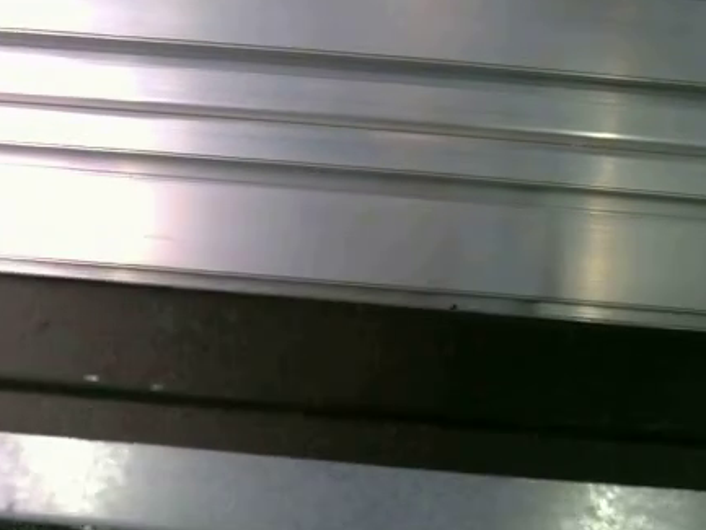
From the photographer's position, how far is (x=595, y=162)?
224mm

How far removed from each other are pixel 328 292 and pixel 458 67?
8.9cm

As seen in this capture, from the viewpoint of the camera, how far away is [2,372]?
4.8 centimetres

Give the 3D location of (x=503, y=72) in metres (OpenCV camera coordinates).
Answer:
(0.051, -0.065, 0.225)

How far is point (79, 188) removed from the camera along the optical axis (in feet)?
0.730

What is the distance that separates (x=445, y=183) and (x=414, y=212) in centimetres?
1.5

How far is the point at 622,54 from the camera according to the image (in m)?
0.225

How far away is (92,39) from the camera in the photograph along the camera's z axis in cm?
22.3

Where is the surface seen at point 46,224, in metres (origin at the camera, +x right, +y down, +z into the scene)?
(-0.104, -0.014, 0.221)

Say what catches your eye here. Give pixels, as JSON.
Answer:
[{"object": "case wall", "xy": [356, 483]}]

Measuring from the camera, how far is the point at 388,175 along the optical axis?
0.740ft

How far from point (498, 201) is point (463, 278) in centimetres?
2.9

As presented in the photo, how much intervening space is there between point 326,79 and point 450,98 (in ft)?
0.141

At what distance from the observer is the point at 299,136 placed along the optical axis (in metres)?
0.225

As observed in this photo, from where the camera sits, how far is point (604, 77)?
224 mm
